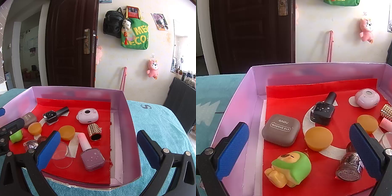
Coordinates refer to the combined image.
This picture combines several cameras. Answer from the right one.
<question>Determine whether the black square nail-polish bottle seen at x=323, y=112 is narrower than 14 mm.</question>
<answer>no</answer>
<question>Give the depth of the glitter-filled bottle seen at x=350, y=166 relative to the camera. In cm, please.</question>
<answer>I'd say 11.1 cm.</answer>
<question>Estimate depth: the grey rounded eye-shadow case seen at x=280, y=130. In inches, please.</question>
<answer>Around 6.7 in.</answer>
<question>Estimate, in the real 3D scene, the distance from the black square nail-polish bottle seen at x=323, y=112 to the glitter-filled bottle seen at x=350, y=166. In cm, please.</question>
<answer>About 9.8 cm apart.</answer>
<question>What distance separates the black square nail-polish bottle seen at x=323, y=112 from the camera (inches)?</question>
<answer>It's about 7.7 in away.</answer>
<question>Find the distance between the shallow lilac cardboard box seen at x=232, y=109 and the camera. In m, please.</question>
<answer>About 0.141 m from the camera.</answer>
